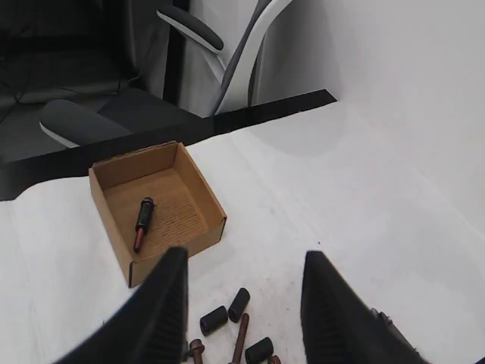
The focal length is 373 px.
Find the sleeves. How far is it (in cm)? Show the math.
Position in the image: (214, 321)
Endpoints: (201, 328), (227, 312)
Apparent size = √((227 − 201)² + (328 − 312)²) = 31 px
Physical size ≈ 2.9 cm
Distance = focal length × physical size ÷ apparent size = 373 × 2.9 ÷ 31 = 34.9 cm
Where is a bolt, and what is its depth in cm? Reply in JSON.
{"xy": [241, 339], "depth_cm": 37.1}
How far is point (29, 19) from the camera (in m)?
1.626
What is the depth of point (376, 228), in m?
0.550
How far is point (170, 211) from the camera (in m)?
0.485
